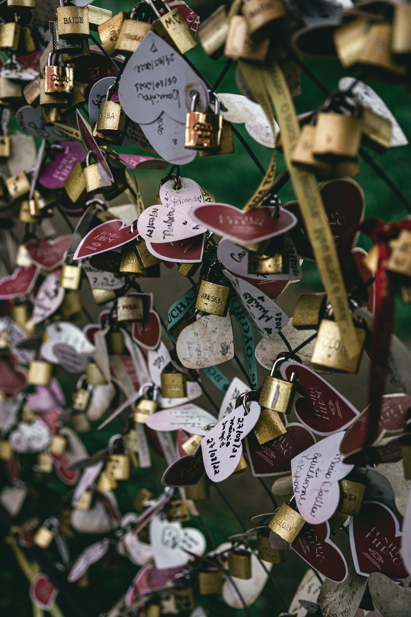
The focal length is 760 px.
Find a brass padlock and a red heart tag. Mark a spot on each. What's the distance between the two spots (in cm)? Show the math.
Brass padlock: at (203, 126), depth: about 54.1 cm
Red heart tag: at (243, 221), depth: about 51.7 cm
Difference in the image plane: about 7.5 cm
Depth difference = 54.1 - 51.7 = 2.4 cm
Distance = sqrt(difference in the image plane^2 + depth difference^2) = sqrt(7.5^2 + 2.4^2) = 7.9 cm
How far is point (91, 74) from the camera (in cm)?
65.1
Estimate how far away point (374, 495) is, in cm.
59.4
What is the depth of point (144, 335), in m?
0.718
